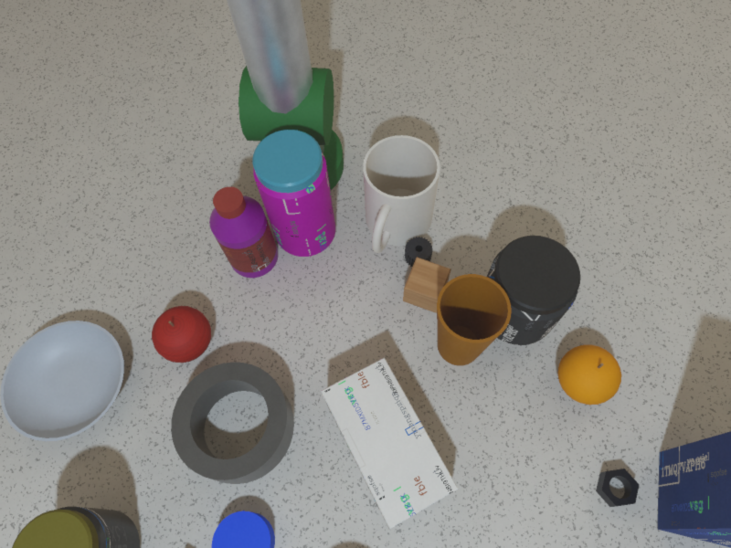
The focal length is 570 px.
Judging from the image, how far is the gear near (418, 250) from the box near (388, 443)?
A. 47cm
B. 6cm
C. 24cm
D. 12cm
C.
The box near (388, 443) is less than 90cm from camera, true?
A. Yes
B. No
A.
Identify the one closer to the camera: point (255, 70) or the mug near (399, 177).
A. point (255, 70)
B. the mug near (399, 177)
A.
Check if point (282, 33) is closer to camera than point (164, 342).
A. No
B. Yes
B.
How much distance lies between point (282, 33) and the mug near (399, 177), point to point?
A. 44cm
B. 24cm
B.
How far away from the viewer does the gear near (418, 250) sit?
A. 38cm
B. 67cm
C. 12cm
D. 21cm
B.
